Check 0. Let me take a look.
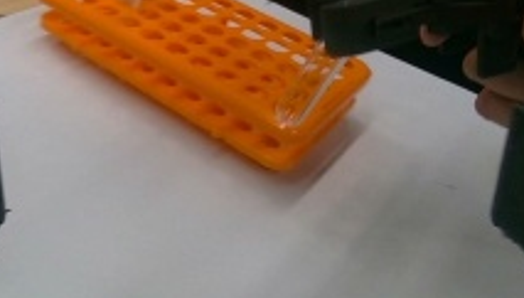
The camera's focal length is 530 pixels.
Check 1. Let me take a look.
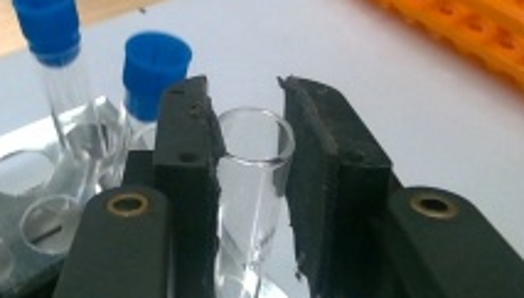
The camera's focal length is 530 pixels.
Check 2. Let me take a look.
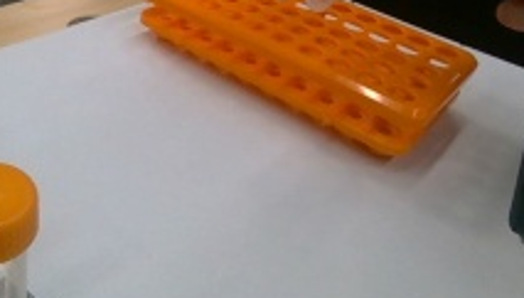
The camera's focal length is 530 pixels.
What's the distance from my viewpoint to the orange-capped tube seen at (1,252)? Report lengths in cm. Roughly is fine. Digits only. 10
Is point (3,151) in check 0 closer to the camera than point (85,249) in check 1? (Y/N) N
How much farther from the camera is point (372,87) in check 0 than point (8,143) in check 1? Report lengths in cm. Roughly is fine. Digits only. 33
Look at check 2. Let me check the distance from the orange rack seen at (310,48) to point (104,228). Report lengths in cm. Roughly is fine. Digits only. 19
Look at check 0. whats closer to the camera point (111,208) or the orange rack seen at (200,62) point (111,208)
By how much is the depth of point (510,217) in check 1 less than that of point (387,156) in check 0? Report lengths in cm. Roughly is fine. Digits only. 14
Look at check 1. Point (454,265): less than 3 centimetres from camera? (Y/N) N
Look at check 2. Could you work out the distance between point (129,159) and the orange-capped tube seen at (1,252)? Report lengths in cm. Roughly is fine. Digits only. 22
